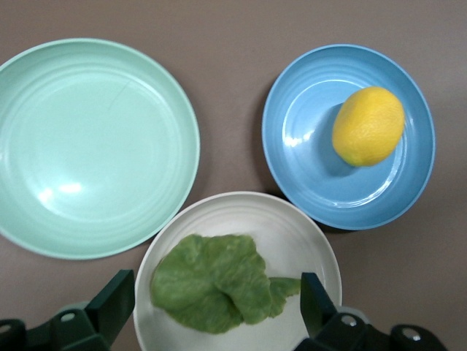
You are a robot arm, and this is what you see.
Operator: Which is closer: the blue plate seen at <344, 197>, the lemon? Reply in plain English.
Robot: The lemon, by the look of it.
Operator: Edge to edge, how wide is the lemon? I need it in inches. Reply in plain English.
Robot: My estimate is 2.4 inches.
